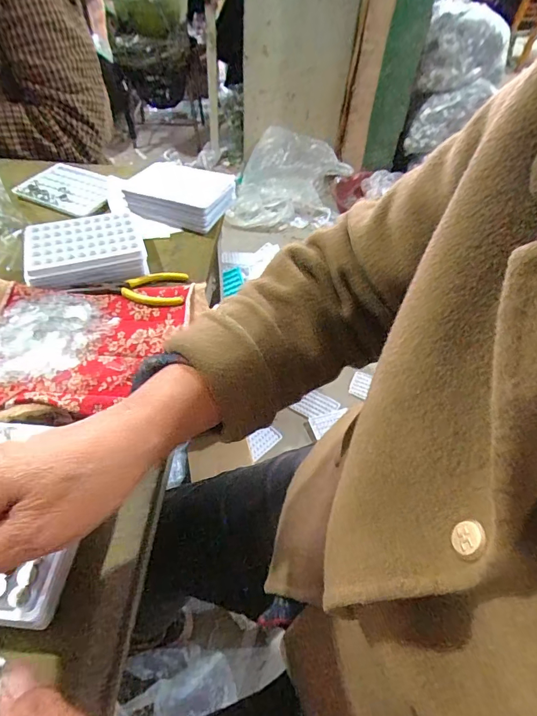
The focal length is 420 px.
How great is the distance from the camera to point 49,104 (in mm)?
730

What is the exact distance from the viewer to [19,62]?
68.6 centimetres

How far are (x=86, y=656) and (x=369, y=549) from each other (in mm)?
202

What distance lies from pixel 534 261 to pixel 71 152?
0.88 metres

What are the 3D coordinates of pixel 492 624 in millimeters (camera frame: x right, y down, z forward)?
(87, 104, 163)

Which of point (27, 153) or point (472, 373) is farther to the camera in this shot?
point (27, 153)

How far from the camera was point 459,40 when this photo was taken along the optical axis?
1.47m

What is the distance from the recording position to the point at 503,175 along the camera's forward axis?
0.569 feet

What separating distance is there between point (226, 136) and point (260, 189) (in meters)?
0.57

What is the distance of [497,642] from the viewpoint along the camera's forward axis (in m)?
0.16

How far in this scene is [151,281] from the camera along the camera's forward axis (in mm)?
479

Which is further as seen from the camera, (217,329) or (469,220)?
(217,329)

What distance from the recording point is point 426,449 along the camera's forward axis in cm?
19.5

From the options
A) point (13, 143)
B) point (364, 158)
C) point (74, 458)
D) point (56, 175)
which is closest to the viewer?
point (74, 458)

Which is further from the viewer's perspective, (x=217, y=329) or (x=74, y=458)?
(x=217, y=329)

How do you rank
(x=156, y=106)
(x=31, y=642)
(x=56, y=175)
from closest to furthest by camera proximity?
(x=31, y=642) < (x=56, y=175) < (x=156, y=106)

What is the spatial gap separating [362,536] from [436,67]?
184.1 cm

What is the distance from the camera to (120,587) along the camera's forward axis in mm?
292

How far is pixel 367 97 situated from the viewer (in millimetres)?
1601

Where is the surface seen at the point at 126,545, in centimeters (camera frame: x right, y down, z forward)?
(-10.3, 13.6, 30.4)

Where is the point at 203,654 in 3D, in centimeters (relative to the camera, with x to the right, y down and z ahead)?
(-12.3, 56.2, 79.4)

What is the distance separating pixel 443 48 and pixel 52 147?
1.44 metres

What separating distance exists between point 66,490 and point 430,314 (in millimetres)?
191
